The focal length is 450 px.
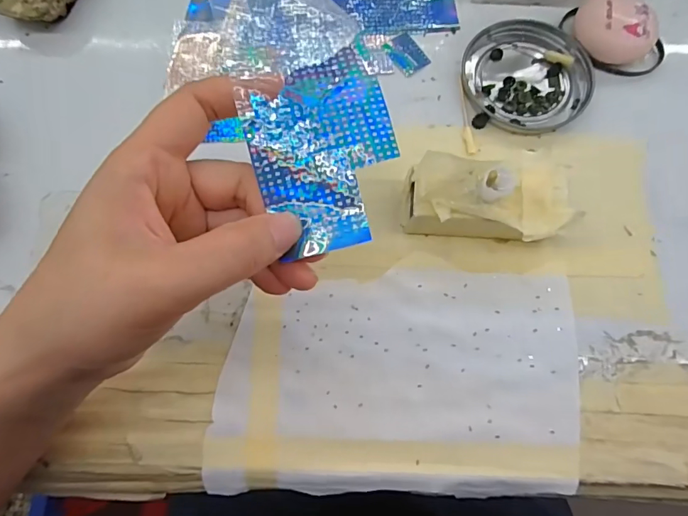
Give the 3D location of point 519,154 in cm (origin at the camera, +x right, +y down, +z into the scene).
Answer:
(9.3, -5.6, 23.9)

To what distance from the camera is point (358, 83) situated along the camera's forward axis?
0.183 metres

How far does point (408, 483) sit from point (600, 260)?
15.8 cm

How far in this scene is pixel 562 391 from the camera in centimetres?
24.3

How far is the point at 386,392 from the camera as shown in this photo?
9.58 inches

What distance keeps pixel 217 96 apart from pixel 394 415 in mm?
176

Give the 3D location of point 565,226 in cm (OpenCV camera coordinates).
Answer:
(11.1, -1.7, 22.9)

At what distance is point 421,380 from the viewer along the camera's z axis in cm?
24.4

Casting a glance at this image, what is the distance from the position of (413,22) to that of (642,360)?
24.4cm

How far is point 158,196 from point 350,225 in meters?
0.075

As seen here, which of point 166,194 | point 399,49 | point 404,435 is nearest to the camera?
point 166,194

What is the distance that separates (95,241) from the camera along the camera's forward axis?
15.4 centimetres

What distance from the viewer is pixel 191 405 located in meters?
0.241

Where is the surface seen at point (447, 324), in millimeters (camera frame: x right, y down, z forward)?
(56, 35, 251)

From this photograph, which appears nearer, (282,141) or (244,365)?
(282,141)

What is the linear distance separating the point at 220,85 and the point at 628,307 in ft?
0.780

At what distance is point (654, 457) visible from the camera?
0.236m

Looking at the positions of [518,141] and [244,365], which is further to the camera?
[518,141]

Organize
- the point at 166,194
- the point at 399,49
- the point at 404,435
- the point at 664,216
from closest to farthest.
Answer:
the point at 166,194 → the point at 404,435 → the point at 664,216 → the point at 399,49

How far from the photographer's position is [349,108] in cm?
18.1

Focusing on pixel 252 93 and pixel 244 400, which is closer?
pixel 252 93

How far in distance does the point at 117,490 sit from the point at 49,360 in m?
0.122

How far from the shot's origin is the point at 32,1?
277 millimetres
